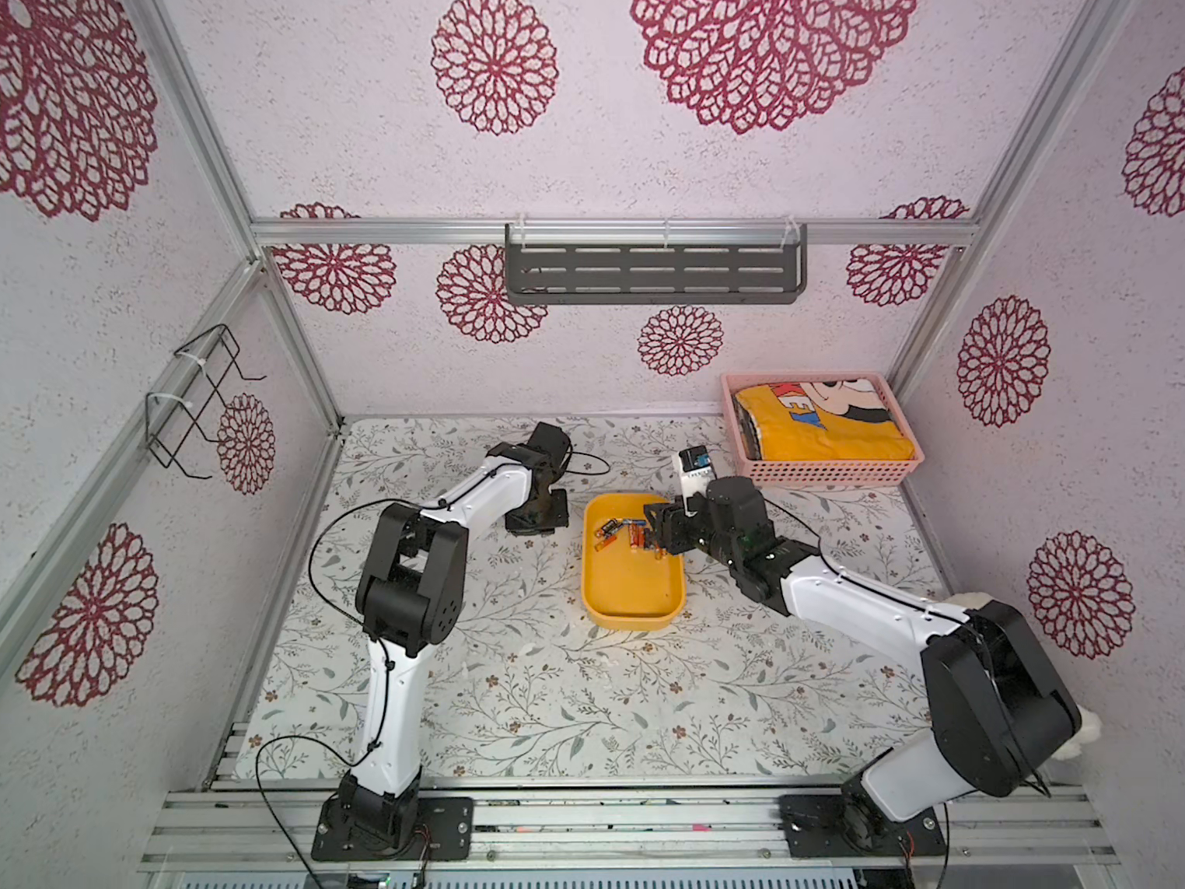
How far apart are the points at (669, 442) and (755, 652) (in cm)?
46.2
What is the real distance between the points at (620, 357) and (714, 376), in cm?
20.6
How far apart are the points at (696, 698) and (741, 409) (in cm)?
58.3
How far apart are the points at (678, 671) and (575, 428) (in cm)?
54.6
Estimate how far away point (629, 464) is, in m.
1.164
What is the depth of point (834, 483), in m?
1.113
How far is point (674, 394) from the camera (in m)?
1.257
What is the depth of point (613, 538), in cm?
104.0
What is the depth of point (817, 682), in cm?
88.5
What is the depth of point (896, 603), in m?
0.530
